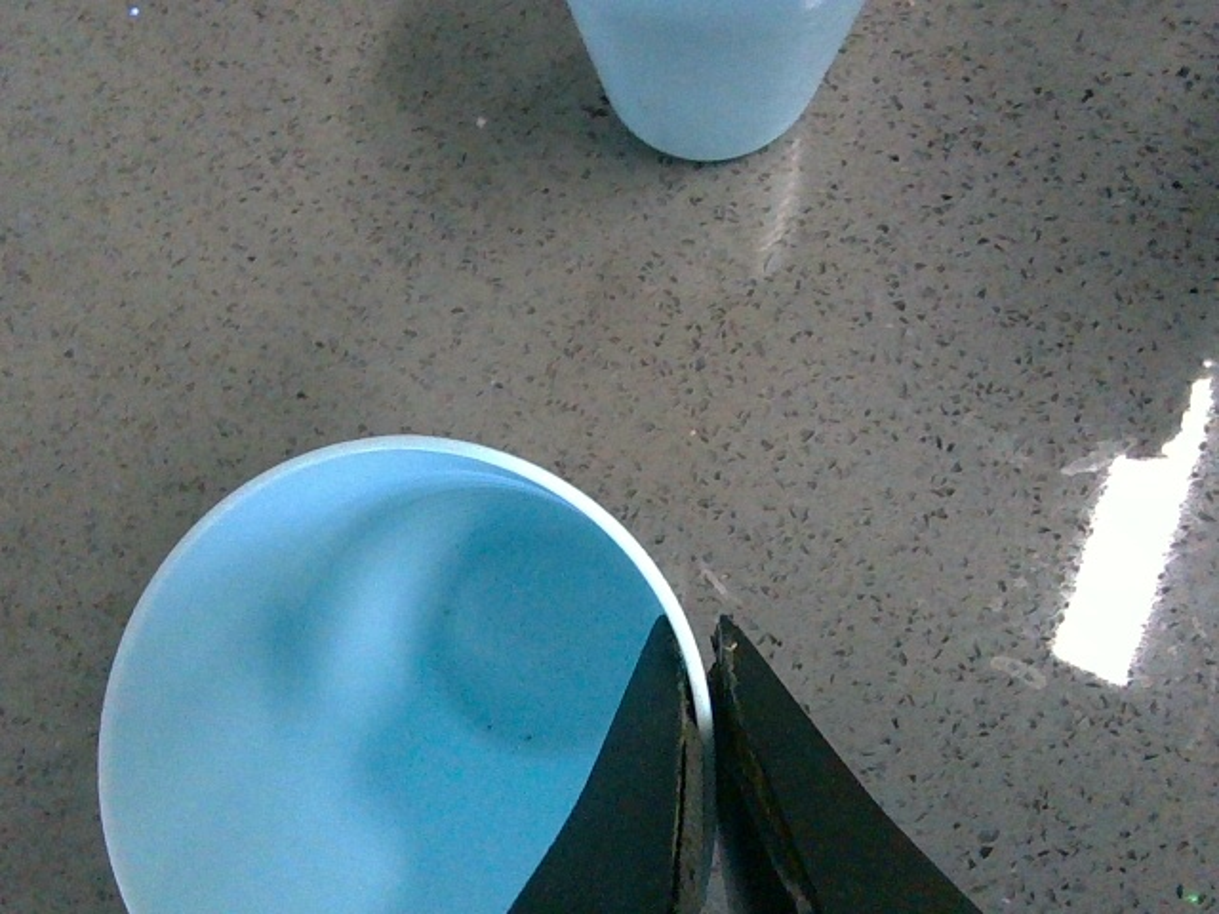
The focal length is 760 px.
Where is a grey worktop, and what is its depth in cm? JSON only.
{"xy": [288, 250], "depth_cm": 20.9}
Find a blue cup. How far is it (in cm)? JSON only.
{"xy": [383, 707], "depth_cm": 14.7}
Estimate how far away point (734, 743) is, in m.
0.08
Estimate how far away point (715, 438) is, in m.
0.19
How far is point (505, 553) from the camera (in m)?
0.17
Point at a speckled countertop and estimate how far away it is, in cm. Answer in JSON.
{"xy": [953, 343], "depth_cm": 18.8}
